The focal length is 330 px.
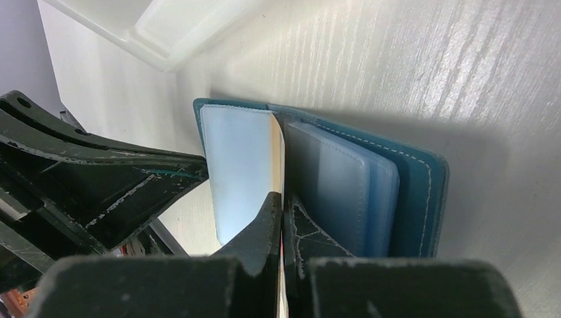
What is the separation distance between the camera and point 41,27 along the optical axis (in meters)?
0.556

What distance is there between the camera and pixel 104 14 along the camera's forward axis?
14.7 cm

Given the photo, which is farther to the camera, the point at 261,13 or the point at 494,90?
the point at 261,13

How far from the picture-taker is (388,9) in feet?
0.353

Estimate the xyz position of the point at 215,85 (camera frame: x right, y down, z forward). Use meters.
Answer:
(-0.040, -0.044, 0.199)

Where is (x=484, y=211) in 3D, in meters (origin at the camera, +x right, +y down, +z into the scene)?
(0.064, 0.017, 0.101)

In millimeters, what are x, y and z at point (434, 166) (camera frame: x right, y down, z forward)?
(50, 2, 104)

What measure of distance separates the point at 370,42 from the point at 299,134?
0.047 meters

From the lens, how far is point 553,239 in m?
0.089

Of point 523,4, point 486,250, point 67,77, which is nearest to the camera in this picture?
point 523,4

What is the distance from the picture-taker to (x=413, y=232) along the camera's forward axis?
0.113 metres

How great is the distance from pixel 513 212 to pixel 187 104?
0.656 feet

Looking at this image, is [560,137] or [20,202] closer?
[560,137]

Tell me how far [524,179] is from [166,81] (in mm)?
229

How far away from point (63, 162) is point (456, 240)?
0.195 m

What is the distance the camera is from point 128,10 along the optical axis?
0.149 m

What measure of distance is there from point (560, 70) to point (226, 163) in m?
0.153

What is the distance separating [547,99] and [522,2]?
0.025m

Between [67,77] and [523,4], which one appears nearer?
[523,4]

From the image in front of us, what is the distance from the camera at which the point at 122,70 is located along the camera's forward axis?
313 mm

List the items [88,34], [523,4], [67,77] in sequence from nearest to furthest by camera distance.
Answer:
[523,4]
[88,34]
[67,77]

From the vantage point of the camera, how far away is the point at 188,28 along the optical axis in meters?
0.142

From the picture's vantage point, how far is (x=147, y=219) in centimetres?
21.0
